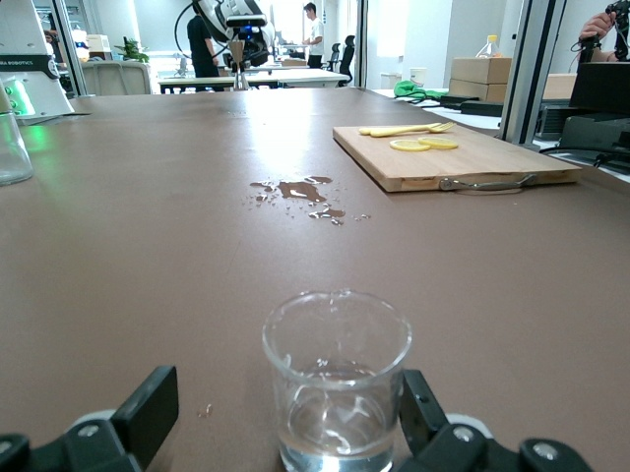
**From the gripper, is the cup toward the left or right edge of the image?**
Right

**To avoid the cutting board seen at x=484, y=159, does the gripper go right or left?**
Left

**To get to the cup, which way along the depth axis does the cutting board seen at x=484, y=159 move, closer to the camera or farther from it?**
Closer

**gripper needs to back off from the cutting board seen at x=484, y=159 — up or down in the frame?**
Down

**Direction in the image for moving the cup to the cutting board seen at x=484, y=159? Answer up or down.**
Up

